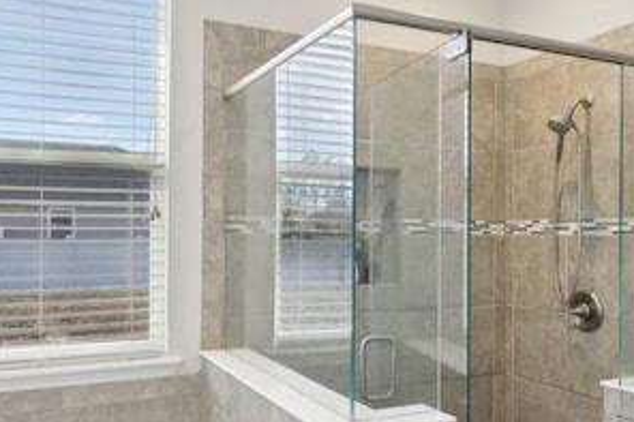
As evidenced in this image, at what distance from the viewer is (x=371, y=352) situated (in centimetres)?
180

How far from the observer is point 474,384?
3.03 meters

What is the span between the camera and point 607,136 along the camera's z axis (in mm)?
2514

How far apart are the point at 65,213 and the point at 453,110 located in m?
1.47

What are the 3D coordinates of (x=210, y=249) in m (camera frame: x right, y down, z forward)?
(-0.42, 0.16, 2.66)

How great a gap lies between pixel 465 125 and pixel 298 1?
1.29 m

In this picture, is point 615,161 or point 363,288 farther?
point 615,161

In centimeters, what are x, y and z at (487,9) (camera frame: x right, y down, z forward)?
(84, -99, 330)

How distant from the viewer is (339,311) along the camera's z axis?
6.07 ft

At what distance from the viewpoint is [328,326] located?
1.92 m

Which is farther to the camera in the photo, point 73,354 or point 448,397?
point 73,354

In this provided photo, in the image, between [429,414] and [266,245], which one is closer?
[429,414]

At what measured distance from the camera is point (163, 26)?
8.62 feet

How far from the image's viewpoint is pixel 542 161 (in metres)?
2.91

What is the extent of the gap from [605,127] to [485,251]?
2.71 feet

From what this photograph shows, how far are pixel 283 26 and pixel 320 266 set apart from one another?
1.25m

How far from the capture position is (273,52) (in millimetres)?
2785

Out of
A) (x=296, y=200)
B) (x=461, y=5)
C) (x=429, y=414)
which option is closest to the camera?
(x=429, y=414)

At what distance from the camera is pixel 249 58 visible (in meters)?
2.74

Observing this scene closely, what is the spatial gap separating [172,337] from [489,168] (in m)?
1.63

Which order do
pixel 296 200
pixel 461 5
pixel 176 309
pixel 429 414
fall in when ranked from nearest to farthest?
pixel 429 414, pixel 296 200, pixel 176 309, pixel 461 5

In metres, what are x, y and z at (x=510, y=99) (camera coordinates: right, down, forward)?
(0.93, -0.53, 3.19)

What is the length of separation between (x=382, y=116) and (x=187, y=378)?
1.37 m
